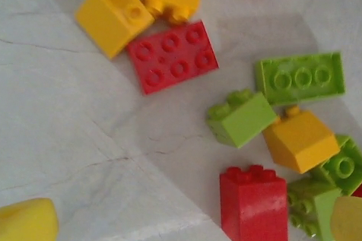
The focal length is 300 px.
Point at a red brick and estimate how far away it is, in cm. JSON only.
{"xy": [254, 206], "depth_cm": 17.4}
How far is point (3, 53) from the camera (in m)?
0.171
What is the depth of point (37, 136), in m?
0.174
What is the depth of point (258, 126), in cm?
17.5
